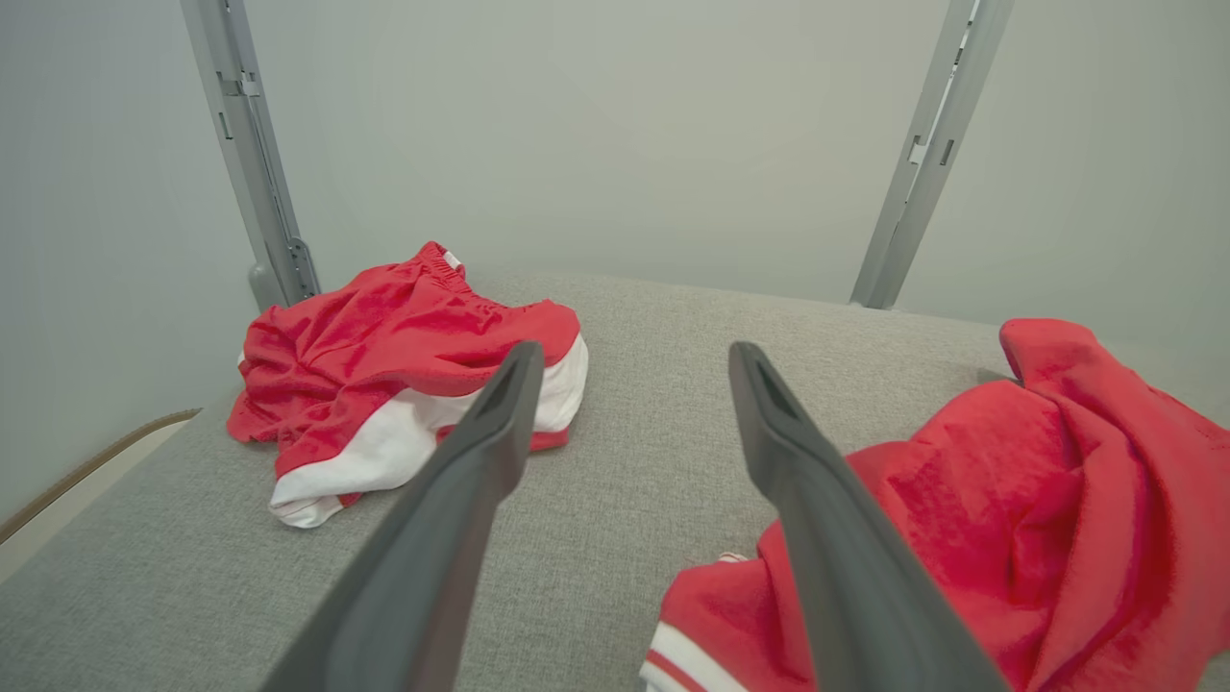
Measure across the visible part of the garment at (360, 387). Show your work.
True size ≈ 21.8 cm
Edge pixels: (228, 432), (576, 316)
Size in the image = √((576 − 228)² + (432 − 316)²) = 367 px
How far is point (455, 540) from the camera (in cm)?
6.6
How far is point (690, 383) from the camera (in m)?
0.318
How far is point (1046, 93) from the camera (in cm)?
58.0
